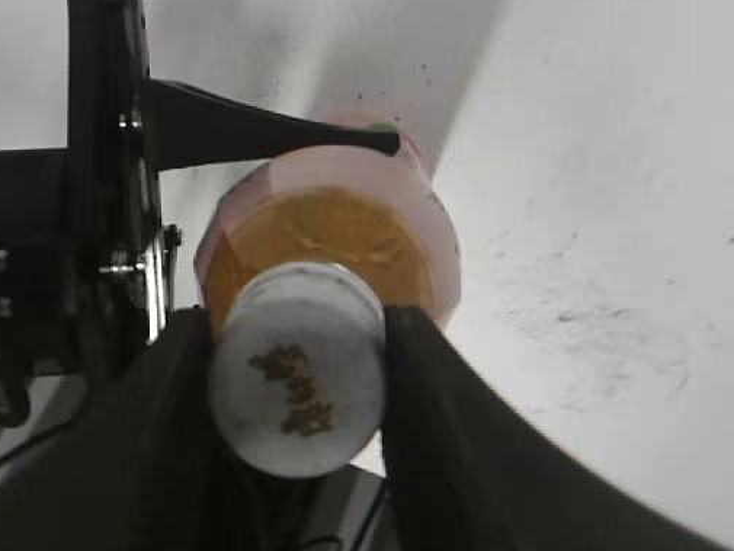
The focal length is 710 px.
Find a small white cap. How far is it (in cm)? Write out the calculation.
Pixel: (295, 368)
Edge pixels: (297, 262), (297, 477)
Size in pixels = 477 − 262 = 215 px
Real size ≈ 3.5 cm
Distance from the camera = focal length × real size / size in pixels = 710 × 3.5 / 215 = 11.6 cm
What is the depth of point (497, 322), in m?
0.33
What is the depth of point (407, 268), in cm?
15.1
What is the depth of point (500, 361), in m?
0.34
